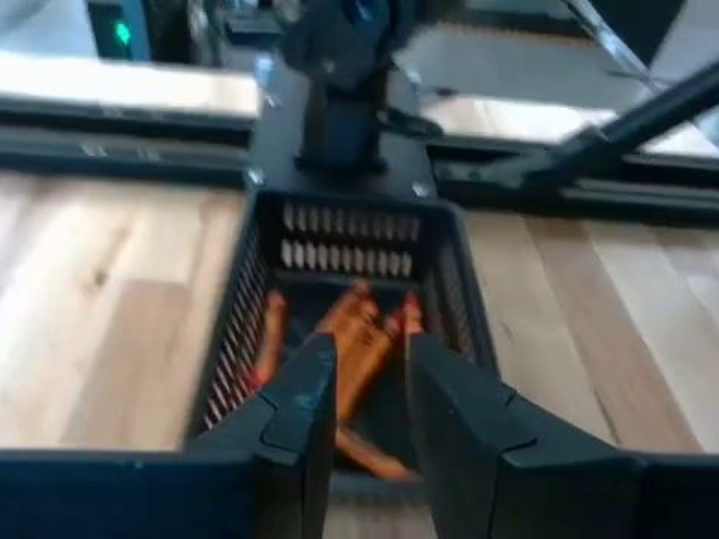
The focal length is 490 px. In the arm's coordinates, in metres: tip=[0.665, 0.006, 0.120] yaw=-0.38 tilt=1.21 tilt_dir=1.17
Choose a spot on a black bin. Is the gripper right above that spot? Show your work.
Black bin: at (241, 300)
Going straight down, the gripper lands at: (353, 493)
Offset right in the picture ≈ -0.048 m
Offset up in the picture ≈ 0.087 m
Picture right, in the arm's axes = (cos(yaw), sin(yaw)) = (cos(-0.38), sin(-0.38)) = (0.929, -0.371)
Picture up, in the arm's axes = (-sin(yaw), cos(yaw)) = (0.371, 0.929)
Move = offset right × picture right + offset up × picture up = -0.048 × (0.929, -0.371) + 0.087 × (0.371, 0.929) = (-0.012, 0.099) m
Target = tip + move = (0.665, 0.006) + (-0.012, 0.099) = (0.653, 0.105) m
Length of the move = √((-0.012)² + 0.099²) = 0.100 m
Lined up (within 0.02 m)? 0.100 ≥ 0.02, so no
